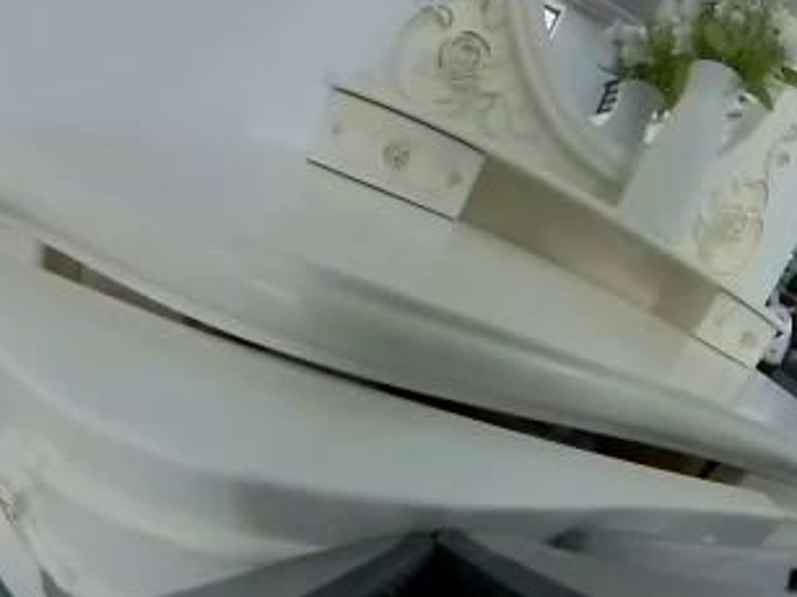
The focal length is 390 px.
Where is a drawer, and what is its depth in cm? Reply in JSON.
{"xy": [364, 141], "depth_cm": 35.4}
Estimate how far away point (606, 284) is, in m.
0.53
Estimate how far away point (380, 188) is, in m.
0.37
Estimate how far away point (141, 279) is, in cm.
10.9
